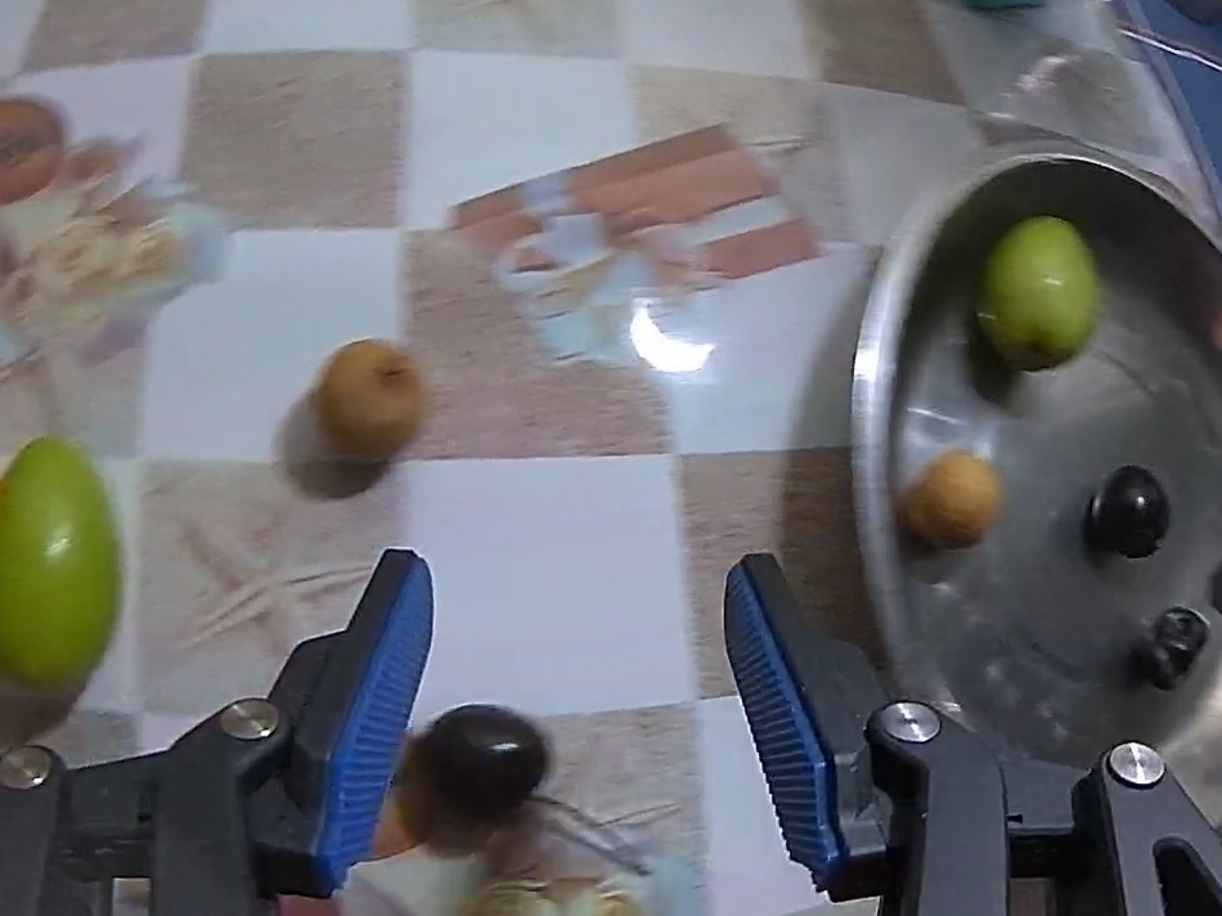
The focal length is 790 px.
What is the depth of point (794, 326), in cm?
21.1
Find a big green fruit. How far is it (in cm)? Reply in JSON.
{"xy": [45, 573], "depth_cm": 12.9}
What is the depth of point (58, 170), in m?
0.189
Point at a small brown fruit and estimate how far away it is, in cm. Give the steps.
Location: (367, 393)
Opposite edges: (342, 455), (397, 346)
Span in pixels = sqrt((397 - 342)**2 + (455 - 346)**2) = 122 px
Actual span ~ 2.7 cm
Depth = focal length * actual span / span in pixels = 790 * 2.7 / 122 = 17.5 cm
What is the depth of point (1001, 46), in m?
0.277
